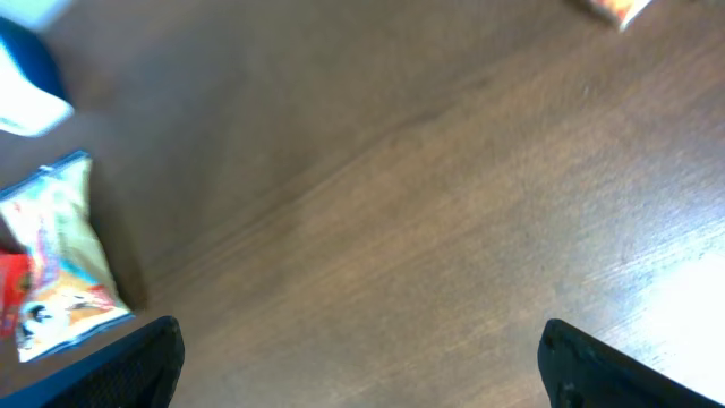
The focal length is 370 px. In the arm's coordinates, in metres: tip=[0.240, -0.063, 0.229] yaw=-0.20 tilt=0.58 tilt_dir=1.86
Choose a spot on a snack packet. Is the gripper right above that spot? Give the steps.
Snack packet: at (74, 306)
Spot straight below the gripper: (441, 264)
Offset right in the picture ≈ -0.385 m
Offset up in the picture ≈ -0.054 m
Picture right, in the arm's axes = (cos(yaw), sin(yaw)) = (cos(-0.20), sin(-0.20)) = (0.980, -0.199)
Picture up, in the arm's axes = (-sin(yaw), cos(yaw)) = (0.199, 0.980)
Move = offset right × picture right + offset up × picture up = -0.385 × (0.980, -0.199) + (-0.054) × (0.199, 0.980) = (-0.388, 0.024) m
Target = tip + move = (0.240, -0.063) + (-0.388, 0.024) = (-0.148, -0.039) m
Distance to move = √((-0.388)² + 0.024²) = 0.389 m
Lined up (within 0.02 m)? 0.389 ≥ 0.02, so no
